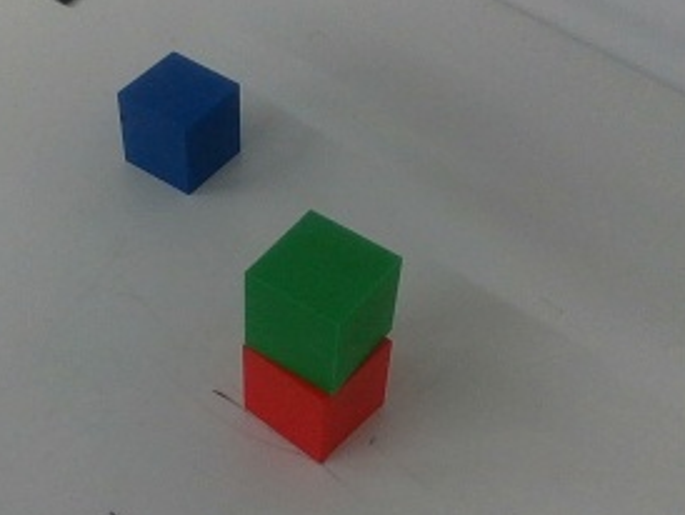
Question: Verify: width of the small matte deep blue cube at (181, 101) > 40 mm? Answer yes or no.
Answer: Yes

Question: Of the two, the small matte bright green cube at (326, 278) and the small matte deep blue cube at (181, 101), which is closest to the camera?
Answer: small matte bright green cube

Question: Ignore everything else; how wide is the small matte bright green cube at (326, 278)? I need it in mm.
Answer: 68

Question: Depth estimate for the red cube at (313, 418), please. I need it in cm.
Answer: 52.7

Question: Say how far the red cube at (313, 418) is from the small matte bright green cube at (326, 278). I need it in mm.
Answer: 77

